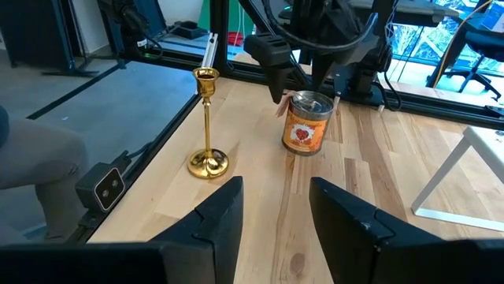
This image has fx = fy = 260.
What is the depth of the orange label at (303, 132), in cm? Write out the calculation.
True span ≈ 6.6 cm
Edges: (285, 127), (322, 139)
Span in the image = √((322 − 285)² + (139 − 127)²) = 39 px
Depth = focal length × true span / span in the image = 260 × 6.6 / 39 = 44.0 cm
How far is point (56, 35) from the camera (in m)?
2.059
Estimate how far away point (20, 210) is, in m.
1.137
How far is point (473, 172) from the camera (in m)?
0.470
